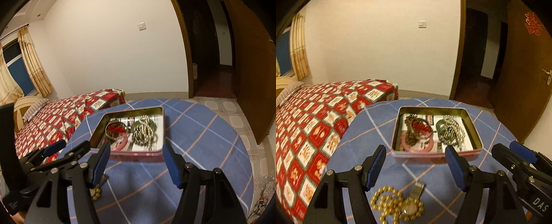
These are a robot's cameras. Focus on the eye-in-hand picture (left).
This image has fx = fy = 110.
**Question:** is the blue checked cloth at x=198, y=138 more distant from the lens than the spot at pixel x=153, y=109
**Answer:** no

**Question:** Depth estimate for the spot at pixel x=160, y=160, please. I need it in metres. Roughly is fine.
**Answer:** 0.21 metres or so.

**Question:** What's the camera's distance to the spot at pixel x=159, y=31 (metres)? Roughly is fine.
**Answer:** 0.89 metres or so.

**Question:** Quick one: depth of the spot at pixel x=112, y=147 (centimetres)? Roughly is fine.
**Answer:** 29 centimetres from the camera.

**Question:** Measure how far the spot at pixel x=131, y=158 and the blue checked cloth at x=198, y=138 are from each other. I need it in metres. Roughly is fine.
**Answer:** 0.17 metres

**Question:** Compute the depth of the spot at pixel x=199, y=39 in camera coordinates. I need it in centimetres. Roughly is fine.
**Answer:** 165 centimetres, roughly.

